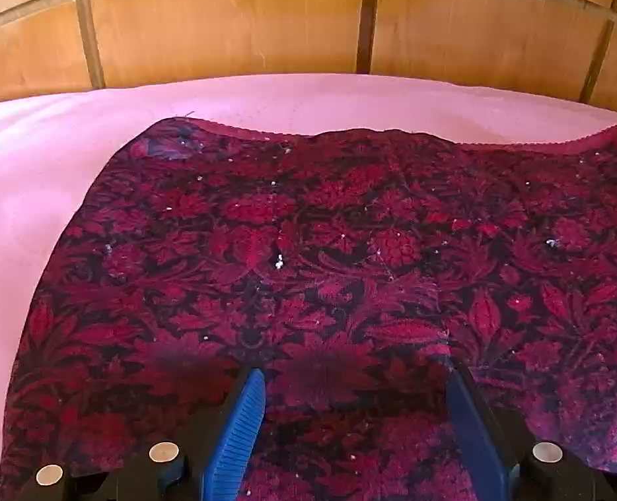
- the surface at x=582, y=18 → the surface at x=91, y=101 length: 30.5 inches
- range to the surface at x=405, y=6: 20.0 inches
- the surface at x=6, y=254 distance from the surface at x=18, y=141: 9.7 inches
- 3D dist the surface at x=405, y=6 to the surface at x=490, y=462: 23.6 inches
